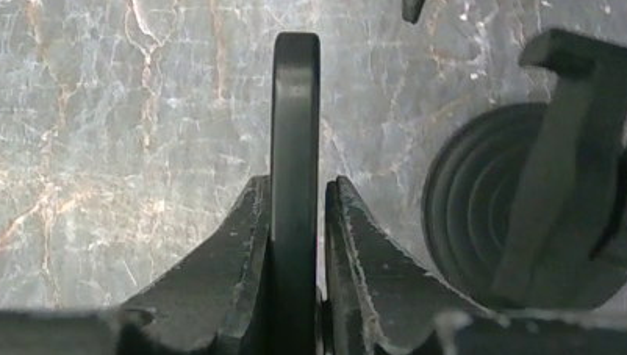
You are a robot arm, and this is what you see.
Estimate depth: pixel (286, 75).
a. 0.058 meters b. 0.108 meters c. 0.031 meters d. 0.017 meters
b
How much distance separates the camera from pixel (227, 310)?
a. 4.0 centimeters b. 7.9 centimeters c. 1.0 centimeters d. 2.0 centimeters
b
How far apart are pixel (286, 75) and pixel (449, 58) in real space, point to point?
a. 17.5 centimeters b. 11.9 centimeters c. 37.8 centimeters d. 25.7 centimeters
d
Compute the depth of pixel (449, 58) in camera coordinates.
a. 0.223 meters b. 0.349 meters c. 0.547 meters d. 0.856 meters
b
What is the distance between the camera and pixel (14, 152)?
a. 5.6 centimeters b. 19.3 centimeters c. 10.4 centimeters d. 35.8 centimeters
d
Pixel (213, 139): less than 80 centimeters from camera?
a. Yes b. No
a
